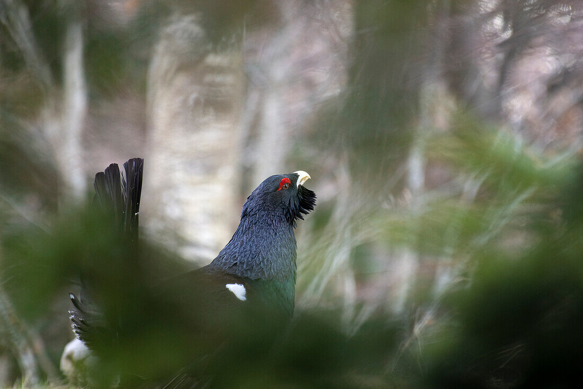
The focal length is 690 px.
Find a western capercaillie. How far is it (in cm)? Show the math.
Position in the image: (196, 295)
Edge pixels: (84, 342), (315, 204)
Apparent size = sqrt((315 - 84)**2 + (342 - 204)**2) = 269 px
Real size ~ 42.0 cm
Depth = focal length * real size / apparent size = 690 * 42.0 / 269 = 107.7 cm
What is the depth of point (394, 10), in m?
1.08
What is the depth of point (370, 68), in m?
1.10
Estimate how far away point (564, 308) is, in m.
1.00
